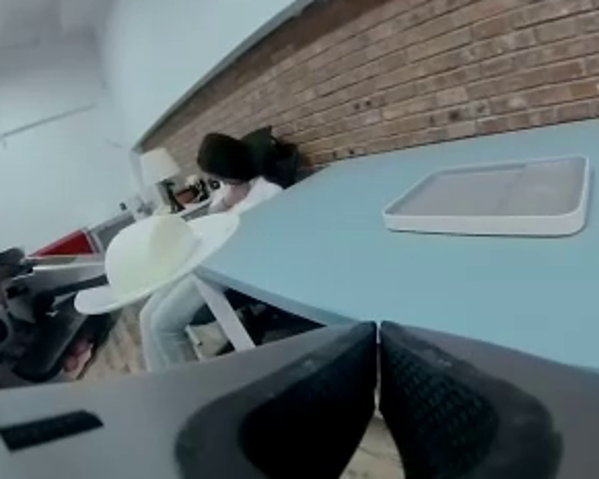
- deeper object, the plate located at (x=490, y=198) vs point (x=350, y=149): point (x=350, y=149)
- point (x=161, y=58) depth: 2.00 m
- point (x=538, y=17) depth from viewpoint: 0.53 m
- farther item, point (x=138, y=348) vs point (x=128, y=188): point (x=128, y=188)
